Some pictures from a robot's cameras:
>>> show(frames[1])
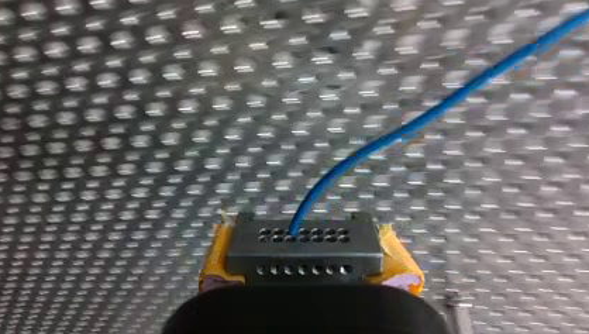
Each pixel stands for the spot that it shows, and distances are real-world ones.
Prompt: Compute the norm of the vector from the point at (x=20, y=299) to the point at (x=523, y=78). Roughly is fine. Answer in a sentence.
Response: distance from the point at (x=20, y=299) to the point at (x=523, y=78) is roughly 0.45 meters

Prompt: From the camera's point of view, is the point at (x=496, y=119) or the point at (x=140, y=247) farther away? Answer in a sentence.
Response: Of the point at (x=140, y=247) and the point at (x=496, y=119), the one with the larger depth is the point at (x=140, y=247).

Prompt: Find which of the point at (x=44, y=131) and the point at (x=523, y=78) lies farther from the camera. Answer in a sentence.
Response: Between the point at (x=44, y=131) and the point at (x=523, y=78), the greater distance from the camera belongs to the point at (x=44, y=131).

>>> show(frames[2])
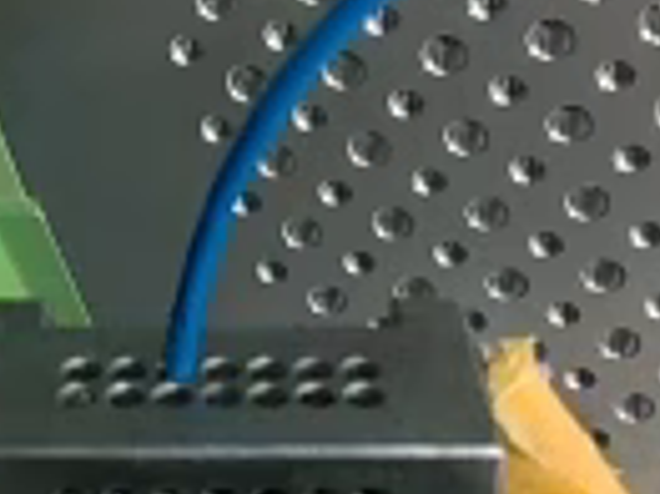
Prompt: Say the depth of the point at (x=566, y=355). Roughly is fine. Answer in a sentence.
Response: The point at (x=566, y=355) is at a depth of 0.34 meters.

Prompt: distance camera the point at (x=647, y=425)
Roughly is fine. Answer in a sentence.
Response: The image puts the point at (x=647, y=425) at a depth of 0.35 meters.

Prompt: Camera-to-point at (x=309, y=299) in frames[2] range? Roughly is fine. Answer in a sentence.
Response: The distance between the lens and the point at (x=309, y=299) in frames[2] is 0.34 meters.

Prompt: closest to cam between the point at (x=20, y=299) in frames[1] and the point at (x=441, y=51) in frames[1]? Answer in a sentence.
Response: Of the point at (x=20, y=299) in frames[1] and the point at (x=441, y=51) in frames[1], nearest the camera position is the point at (x=441, y=51) in frames[1].

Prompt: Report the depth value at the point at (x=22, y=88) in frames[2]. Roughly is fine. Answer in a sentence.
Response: The point at (x=22, y=88) in frames[2] has a depth from the camera of 0.31 meters.

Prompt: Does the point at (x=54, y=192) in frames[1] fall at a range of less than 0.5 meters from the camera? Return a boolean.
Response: True

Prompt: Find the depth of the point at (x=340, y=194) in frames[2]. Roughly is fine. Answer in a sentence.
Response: The image puts the point at (x=340, y=194) in frames[2] at a depth of 0.32 meters.

